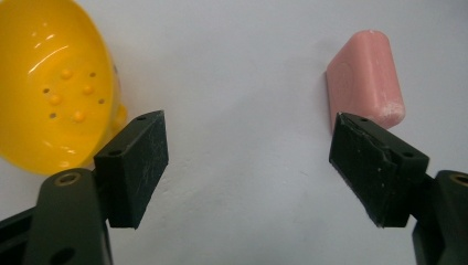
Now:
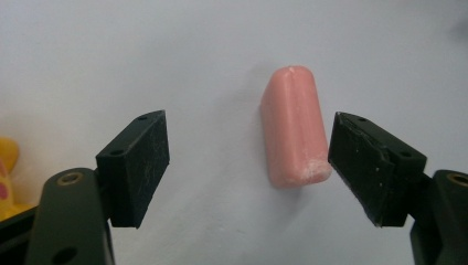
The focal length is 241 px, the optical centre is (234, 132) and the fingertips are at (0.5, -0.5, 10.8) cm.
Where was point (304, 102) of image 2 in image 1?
[382, 58]
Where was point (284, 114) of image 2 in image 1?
[365, 64]
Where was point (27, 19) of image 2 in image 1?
out of view
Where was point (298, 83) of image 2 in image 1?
[377, 43]
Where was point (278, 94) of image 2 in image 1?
[359, 48]
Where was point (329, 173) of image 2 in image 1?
[403, 116]
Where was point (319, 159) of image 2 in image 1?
[396, 102]
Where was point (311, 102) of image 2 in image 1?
[388, 58]
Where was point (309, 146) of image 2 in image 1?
[387, 91]
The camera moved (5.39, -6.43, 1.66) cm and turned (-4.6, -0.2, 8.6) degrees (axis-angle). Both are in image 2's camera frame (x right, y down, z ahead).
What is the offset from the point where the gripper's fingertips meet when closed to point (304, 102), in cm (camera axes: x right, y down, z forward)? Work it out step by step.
Same point in image 1: (382, 58)
Lens distortion: small
With the camera's turn undone = (382, 58) rotated by (4.6, 0.2, -8.6) degrees = (373, 14)
Disparity in y = 14 − 102 = -88 px
Pixels from centre = 14 − 132 = -118 px
Depth = (focal length × move down − pixels from centre × move ahead) ÷ disparity = (241 × (-6.43) − (-118) × 1.66) ÷ (-88) = (-1549.63 − (-195.88)) ÷ (-88) = -1353.75 ÷ (-88) = 15.4 cm
Right of the camera = (x − centre x) × depth ÷ focal length = (304 − 234) × 15.4 ÷ 241 = 4.5 cm
Down from the camera = (y − centre y) × depth ÷ focal length = (102 − 132) × 15.4 ÷ 241 = -1.9 cm
From the fingertips = (right, down, depth) − fingertips = (4.5, -1.9, 15.4) − (0.5, -0.5, 10.8) = (4.0, -1.4, 4.6) cm
Between the fingers? no
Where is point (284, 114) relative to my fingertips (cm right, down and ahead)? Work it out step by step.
Same point in image 1: (365, 64)
Lens distortion: small
With the camera's turn undone = (365, 64) rotated by (4.6, 0.2, -8.6) degrees = (357, 23)
Disparity in y = 23 − 114 = -91 px
Pixels from centre = 23 − 132 = -109 px
Depth = (focal length × move down − pixels from centre × move ahead) ÷ disparity = (241 × (-6.43) − (-109) × 1.66) ÷ (-91) = (-1549.63 − (-180.94)) ÷ (-91) = -1368.69 ÷ (-91) = 15.0 cm
Right of the camera = (x − centre x) × depth ÷ focal length = (284 − 234) × 15.0 ÷ 241 = 3.1 cm
Down from the camera = (y − centre y) × depth ÷ focal length = (114 − 132) × 15.0 ÷ 241 = -1.1 cm
From the fingertips = (right, down, depth) − fingertips = (3.1, -1.1, 15.0) − (0.5, -0.5, 10.8) = (2.6, -0.6, 4.2) cm
Between the fingers? no
